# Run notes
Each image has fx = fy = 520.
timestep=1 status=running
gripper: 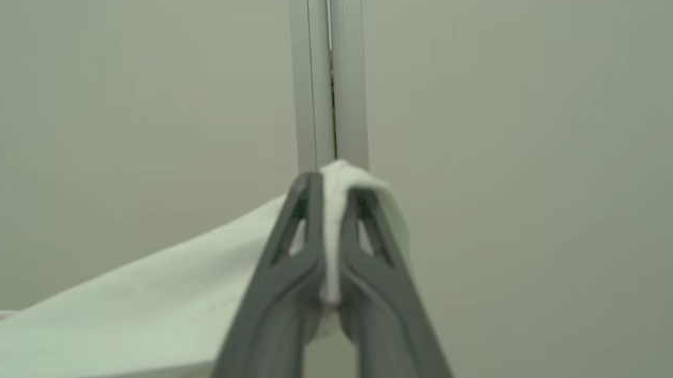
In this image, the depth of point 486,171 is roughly 51.4 centimeters.
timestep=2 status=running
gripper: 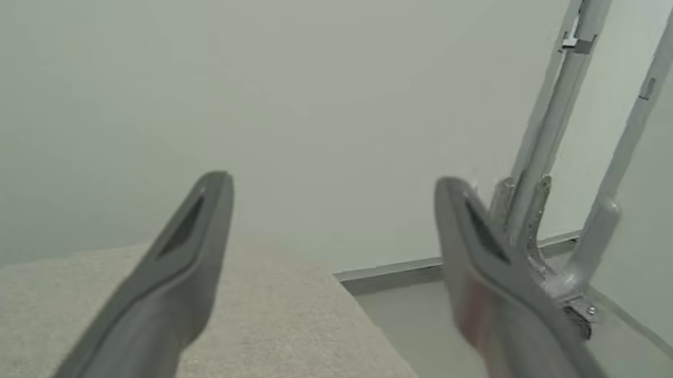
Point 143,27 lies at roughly 56.7 centimeters from the camera.
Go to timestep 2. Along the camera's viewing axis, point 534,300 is 7.6 centimeters out.
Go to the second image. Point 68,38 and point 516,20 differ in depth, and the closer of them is point 68,38.
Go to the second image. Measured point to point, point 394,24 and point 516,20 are 20.7 centimeters apart.
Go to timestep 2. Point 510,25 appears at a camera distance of 76.4 centimeters.
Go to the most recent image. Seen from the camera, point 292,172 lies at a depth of 73.7 centimeters.
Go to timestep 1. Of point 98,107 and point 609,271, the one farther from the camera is point 98,107.
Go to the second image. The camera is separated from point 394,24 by 68.6 centimeters.
